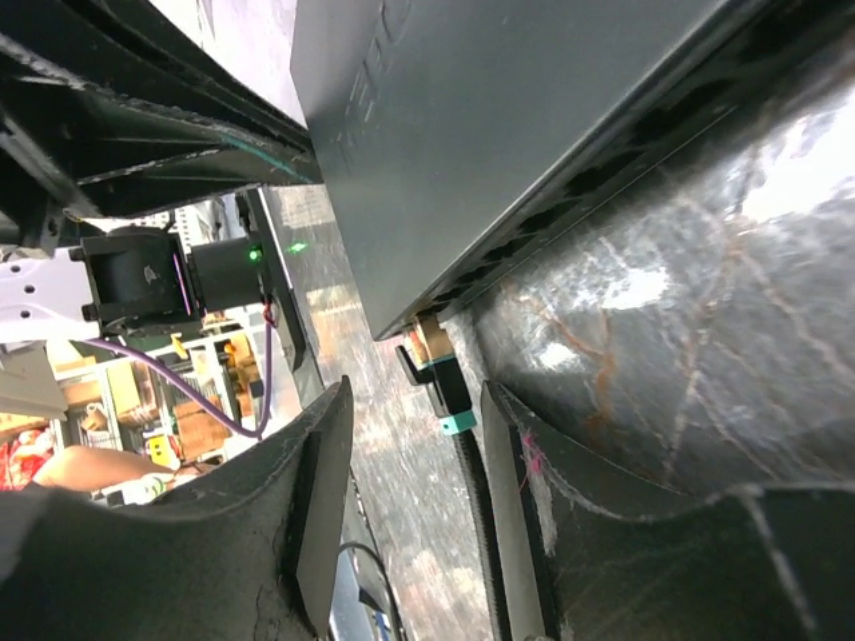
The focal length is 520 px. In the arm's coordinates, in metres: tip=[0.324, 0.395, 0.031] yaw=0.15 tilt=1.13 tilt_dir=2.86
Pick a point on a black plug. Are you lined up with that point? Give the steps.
Black plug: at (440, 383)
Spot straight below the gripper: (434, 389)
Error right in the image ≈ 0.002 m
Error up in the image ≈ 0.003 m
Image right, in the arm's axes = (cos(yaw), sin(yaw)) = (cos(0.15), sin(0.15)) = (0.989, 0.149)
Image up, in the arm's axes = (-sin(yaw), cos(yaw)) = (-0.149, 0.989)
Move = error right * image right + error up * image up = 0.002 * (0.989, 0.149) + 0.003 * (-0.149, 0.989) = (0.002, 0.003) m
New position = tip + move = (0.324, 0.395) + (0.002, 0.003) = (0.326, 0.398) m
Length of the move = sqrt(0.002^2 + 0.003^2) = 0.004 m
Lined up (within 0.02 m)? 0.004 < 0.02, so yes
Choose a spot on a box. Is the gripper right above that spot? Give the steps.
Box: at (508, 120)
Spot straight below the gripper: (434, 389)
Error right in the image ≈ 0.044 m
Error up in the image ≈ 0.077 m
Image right, in the arm's axes = (cos(yaw), sin(yaw)) = (cos(0.15), sin(0.15)) = (0.989, 0.149)
Image up, in the arm's axes = (-sin(yaw), cos(yaw)) = (-0.149, 0.989)
Move = error right * image right + error up * image up = 0.044 * (0.989, 0.149) + 0.077 * (-0.149, 0.989) = (0.032, 0.083) m
New position = tip + move = (0.324, 0.395) + (0.032, 0.083) = (0.356, 0.478) m
Length of the move = sqrt(0.032^2 + 0.083^2) = 0.089 m
Lined up (within 0.02 m)? 0.089 >= 0.02, so no
